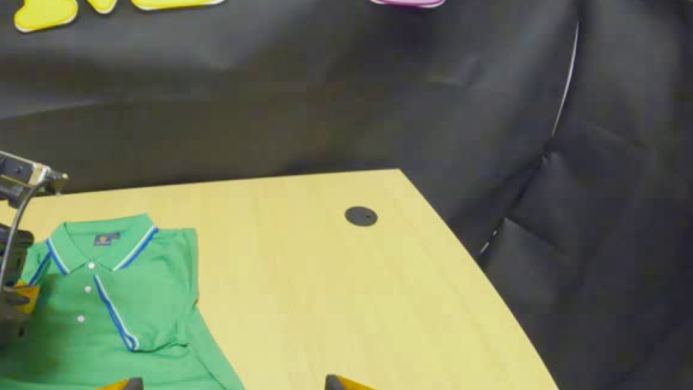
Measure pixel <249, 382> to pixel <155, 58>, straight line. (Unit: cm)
54.3 cm
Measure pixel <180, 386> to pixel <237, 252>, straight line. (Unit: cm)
24.4 cm
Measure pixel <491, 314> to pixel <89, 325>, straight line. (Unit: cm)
51.5 cm
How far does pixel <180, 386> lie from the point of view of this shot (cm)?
32.1 cm
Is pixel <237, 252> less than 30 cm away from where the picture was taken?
no
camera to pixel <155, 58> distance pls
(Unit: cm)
53.0 cm
